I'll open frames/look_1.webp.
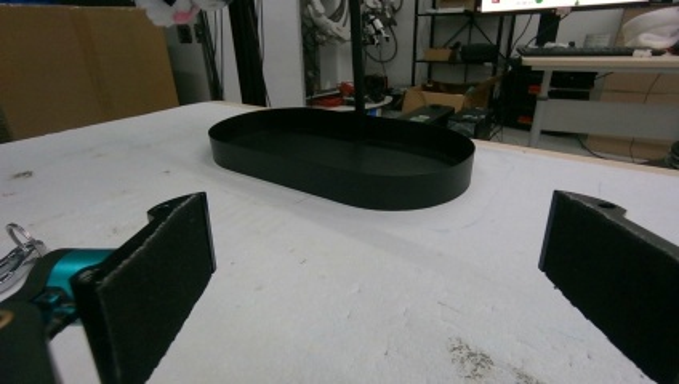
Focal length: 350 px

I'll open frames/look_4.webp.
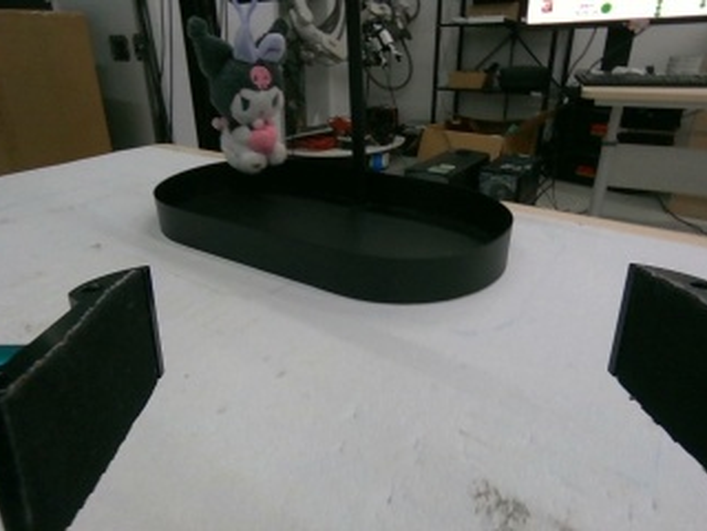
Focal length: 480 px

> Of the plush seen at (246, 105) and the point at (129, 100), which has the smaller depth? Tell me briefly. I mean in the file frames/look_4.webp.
Going with the plush seen at (246, 105).
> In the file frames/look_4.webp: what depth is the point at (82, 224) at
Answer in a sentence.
I'd estimate 0.40 meters.
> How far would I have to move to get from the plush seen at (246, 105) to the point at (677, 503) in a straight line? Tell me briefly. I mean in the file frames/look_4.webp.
Roughly 0.38 meters.
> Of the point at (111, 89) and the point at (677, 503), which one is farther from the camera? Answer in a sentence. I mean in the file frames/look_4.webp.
The point at (111, 89) is more distant.
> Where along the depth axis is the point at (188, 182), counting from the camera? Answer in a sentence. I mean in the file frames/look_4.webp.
I'd say 0.44 meters.
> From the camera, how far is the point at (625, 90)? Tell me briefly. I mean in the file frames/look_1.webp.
Looks like 1.77 meters.
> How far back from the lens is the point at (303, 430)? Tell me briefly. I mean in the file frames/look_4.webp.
Roughly 0.19 meters from the viewpoint.
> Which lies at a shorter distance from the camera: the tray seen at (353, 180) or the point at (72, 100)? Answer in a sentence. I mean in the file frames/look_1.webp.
It looks like the tray seen at (353, 180) is nearer.
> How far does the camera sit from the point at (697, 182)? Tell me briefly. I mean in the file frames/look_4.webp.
1.65 meters from the camera.
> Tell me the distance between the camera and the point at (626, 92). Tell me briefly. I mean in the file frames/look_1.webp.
Looks like 1.77 meters.
